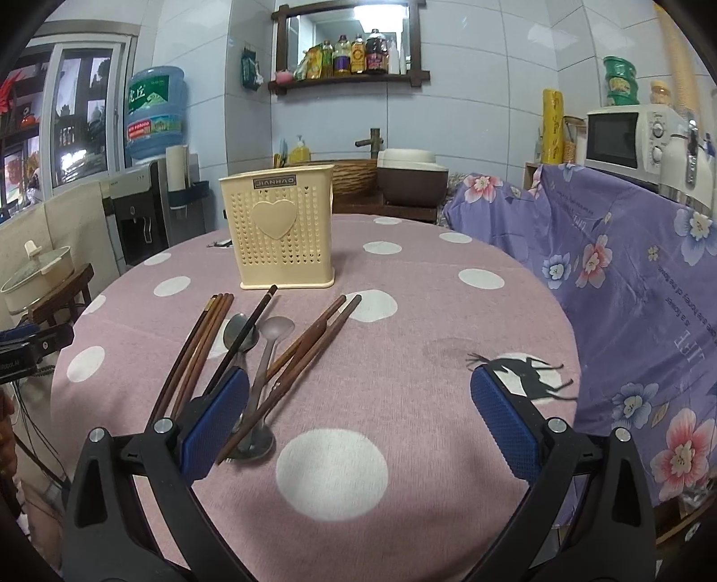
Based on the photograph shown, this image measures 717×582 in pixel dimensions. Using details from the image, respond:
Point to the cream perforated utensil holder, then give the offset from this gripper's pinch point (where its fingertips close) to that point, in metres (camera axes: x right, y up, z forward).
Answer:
(278, 233), offset (-0.101, 0.106, 0.200)

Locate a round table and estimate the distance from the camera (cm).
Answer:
(426, 314), 30.8 cm

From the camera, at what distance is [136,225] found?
83.3 centimetres

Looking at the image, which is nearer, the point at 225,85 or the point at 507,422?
the point at 507,422

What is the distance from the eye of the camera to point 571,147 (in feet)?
2.574

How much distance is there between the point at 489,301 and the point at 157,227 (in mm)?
1062

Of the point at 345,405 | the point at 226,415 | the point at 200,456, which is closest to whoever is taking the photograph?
the point at 200,456

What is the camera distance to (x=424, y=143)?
115.3 centimetres

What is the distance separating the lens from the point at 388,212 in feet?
2.866

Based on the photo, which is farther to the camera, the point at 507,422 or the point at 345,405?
the point at 345,405

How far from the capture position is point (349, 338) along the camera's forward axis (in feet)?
0.889

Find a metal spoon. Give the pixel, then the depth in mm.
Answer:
[232, 326], 271 mm

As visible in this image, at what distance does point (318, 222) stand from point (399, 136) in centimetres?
107.9

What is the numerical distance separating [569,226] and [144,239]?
1602 millimetres

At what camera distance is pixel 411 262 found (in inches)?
17.26

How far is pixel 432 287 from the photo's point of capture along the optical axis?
14.34 inches

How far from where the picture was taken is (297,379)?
22.1cm

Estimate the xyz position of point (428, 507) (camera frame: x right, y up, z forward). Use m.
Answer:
(0.041, -0.129, 0.121)

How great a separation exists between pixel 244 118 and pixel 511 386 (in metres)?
1.307

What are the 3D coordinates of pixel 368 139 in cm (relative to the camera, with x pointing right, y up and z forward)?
(4.4, 72.1, 118.5)
